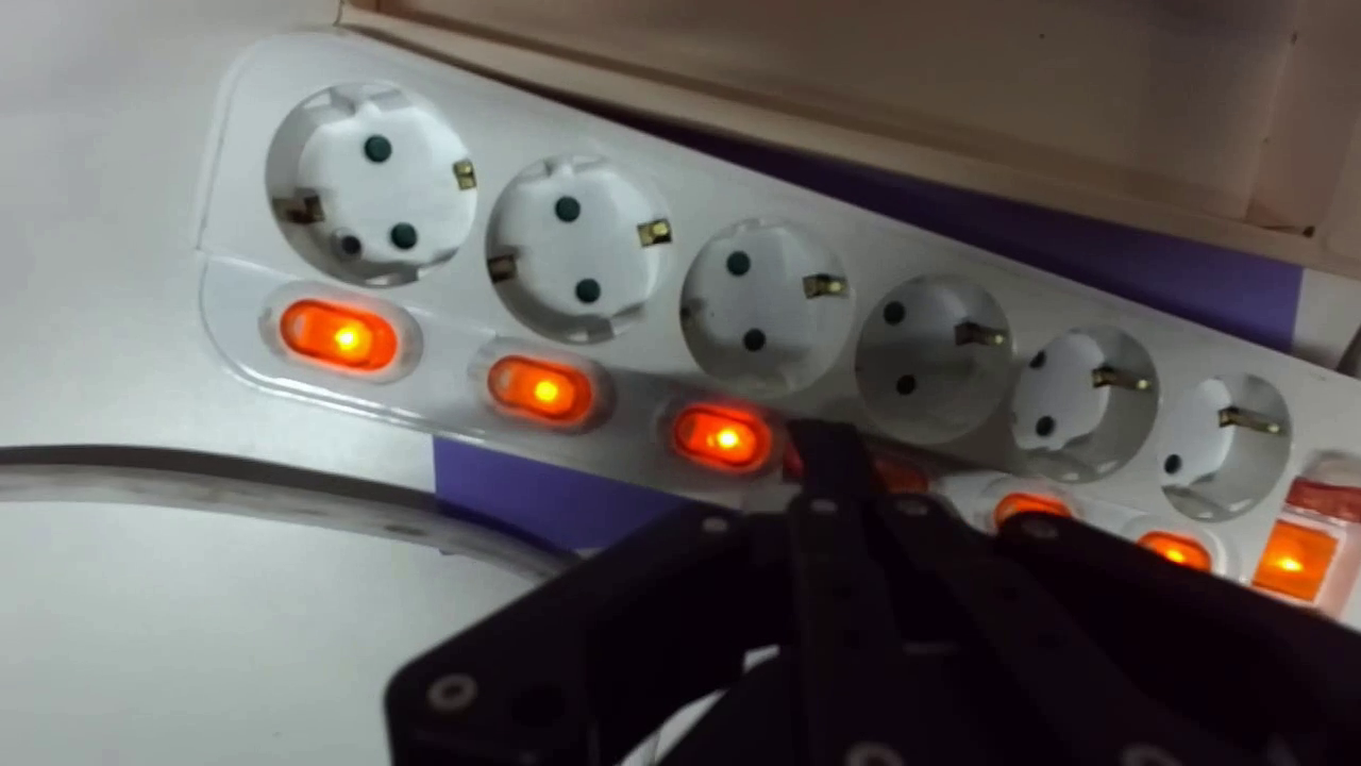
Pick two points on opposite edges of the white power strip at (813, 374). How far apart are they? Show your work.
Real span ≈ 26.1 cm
Edge pixels: (206, 178), (1273, 524)
Apparent span = √((1273 - 206)² + (524 - 178)²) = 1122 px
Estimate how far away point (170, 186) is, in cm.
18.5
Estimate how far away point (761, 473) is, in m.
0.175
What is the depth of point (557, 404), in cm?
16.4
